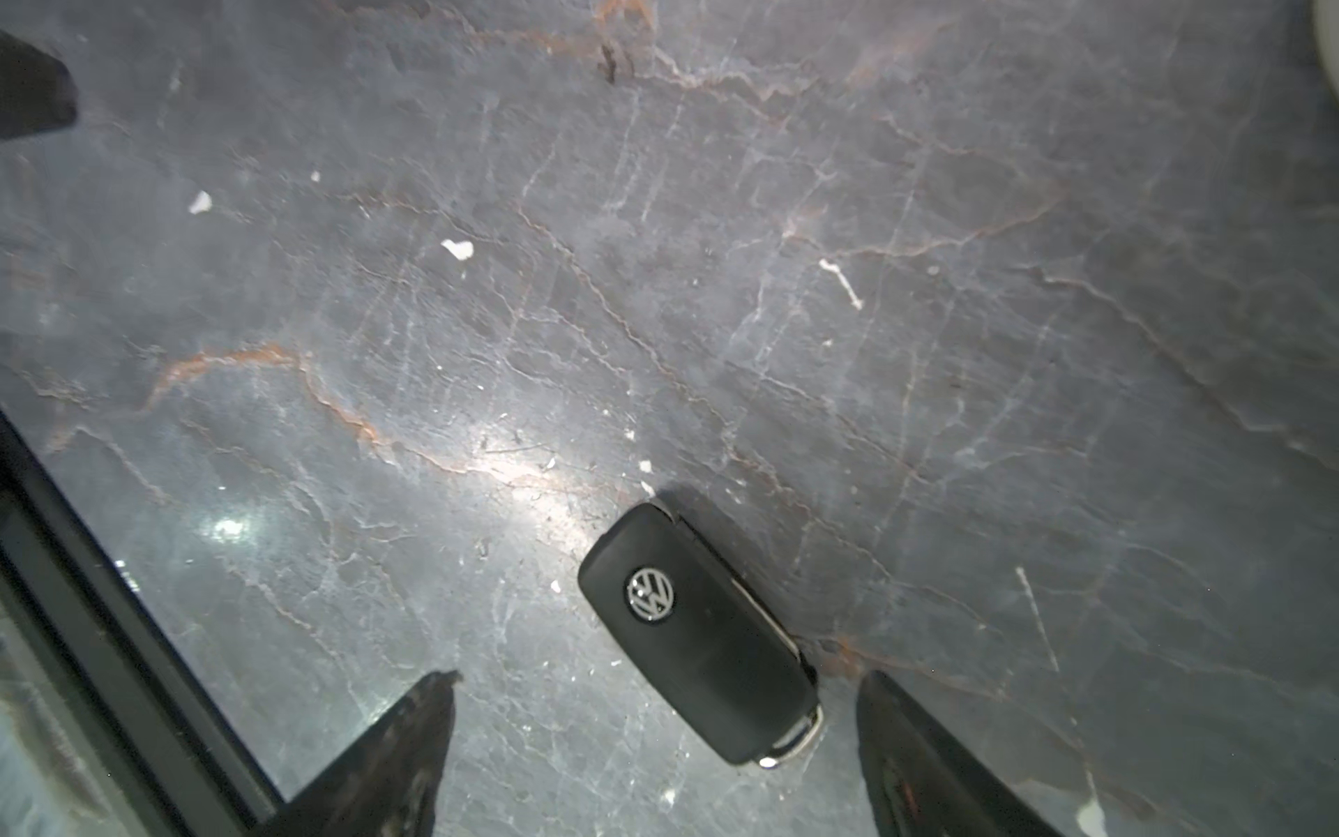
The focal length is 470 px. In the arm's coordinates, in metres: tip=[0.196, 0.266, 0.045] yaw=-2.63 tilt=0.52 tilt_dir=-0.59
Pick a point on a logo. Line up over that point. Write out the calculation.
Logo: pixel (648, 585)
Going straight down, the gripper lands at: (680, 637)
Offset right in the picture ≈ -0.008 m
Offset up in the picture ≈ 0.012 m
Picture right, in the arm's axes = (cos(yaw), sin(yaw)) = (cos(-2.63), sin(-2.63)) = (-0.872, -0.490)
Picture up, in the arm's axes = (-sin(yaw), cos(yaw)) = (0.490, -0.872)
Move = offset right × picture right + offset up × picture up = -0.008 × (-0.872, -0.490) + 0.012 × (0.490, -0.872) = (0.013, -0.007) m
Target = tip + move = (0.196, 0.266) + (0.013, -0.007) = (0.209, 0.259) m
Distance to move = √(0.013² + (-0.007)²) = 0.015 m
Lined up already (within 0.02 m)? 0.015 < 0.02, so yes
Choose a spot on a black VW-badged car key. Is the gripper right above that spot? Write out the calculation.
Black VW-badged car key: pixel (713, 652)
Going straight down, the gripper lands at: (680, 637)
Offset right in the picture ≈ 0.008 m
Offset up in the picture ≈ -0.002 m
Picture right, in the arm's axes = (cos(yaw), sin(yaw)) = (cos(-2.63), sin(-2.63)) = (-0.872, -0.490)
Picture up, in the arm's axes = (-sin(yaw), cos(yaw)) = (0.490, -0.872)
Move = offset right × picture right + offset up × picture up = 0.008 × (-0.872, -0.490) + (-0.002) × (0.490, -0.872) = (-0.008, -0.002) m
Target = tip + move = (0.196, 0.266) + (-0.008, -0.002) = (0.188, 0.264) m
Distance to move = √((-0.008)² + (-0.002)²) = 0.008 m
Lined up (within 0.02 m)? 0.008 < 0.02, so yes
